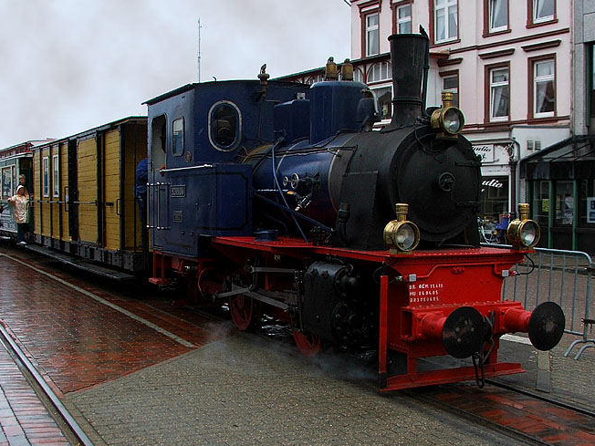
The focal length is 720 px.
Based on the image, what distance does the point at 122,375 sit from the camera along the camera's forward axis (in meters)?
6.85

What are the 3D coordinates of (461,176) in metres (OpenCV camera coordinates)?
(1.53, -0.43, 6.81)

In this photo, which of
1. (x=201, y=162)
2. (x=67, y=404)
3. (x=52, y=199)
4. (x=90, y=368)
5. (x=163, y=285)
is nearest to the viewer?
(x=67, y=404)

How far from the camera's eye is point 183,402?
5.96 meters

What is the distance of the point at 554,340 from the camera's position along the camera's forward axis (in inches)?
234

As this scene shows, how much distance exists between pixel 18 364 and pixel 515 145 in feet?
58.5

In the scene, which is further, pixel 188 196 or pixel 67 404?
pixel 188 196

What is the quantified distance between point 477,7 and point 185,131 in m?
17.0

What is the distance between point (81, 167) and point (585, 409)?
1161cm

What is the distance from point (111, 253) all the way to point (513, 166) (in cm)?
1380

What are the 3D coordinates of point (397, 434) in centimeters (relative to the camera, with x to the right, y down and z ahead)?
(72, 153, 522)

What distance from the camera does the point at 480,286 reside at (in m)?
6.39

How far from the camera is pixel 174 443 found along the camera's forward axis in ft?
16.4

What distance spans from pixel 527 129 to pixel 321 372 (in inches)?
650

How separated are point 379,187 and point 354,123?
164cm

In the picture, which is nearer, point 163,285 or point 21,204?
point 163,285

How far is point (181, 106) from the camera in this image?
9455 mm

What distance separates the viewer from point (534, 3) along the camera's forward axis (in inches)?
873

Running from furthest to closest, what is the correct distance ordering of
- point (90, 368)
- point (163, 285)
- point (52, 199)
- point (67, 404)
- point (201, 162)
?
point (52, 199)
point (163, 285)
point (201, 162)
point (90, 368)
point (67, 404)

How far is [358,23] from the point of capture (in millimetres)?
27446

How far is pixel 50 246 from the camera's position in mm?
17459

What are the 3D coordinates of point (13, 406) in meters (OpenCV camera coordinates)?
(-2.31, 1.49, 5.77)

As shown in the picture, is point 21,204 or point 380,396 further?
point 21,204
